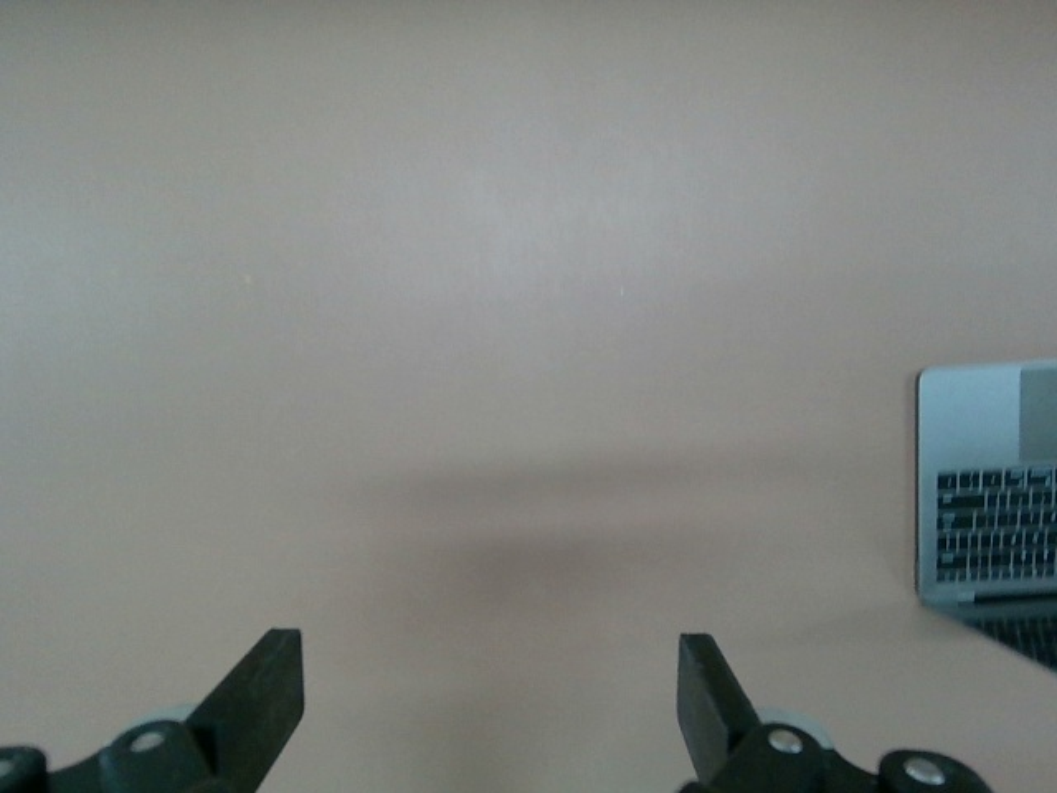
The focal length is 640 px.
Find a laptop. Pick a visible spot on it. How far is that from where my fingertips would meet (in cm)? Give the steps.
Where the fingertips would meet: pixel (493, 645), depth ≈ 16.4 cm
Laptop: pixel (985, 417), depth ≈ 55.3 cm
Forward = object depth - fingertip depth = 55.3 - 16.4 = 38.9 cm
Right of the fingertips ≈ 40.4 cm
Down from the fingertips ≈ -5.1 cm
Straight-line distance = √(forward² + right² + down²) = √(38.9² + 40.4² + (-5.1)²) = 56.3 cm
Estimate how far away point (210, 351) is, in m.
0.58
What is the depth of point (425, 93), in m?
0.54
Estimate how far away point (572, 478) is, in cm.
57.7
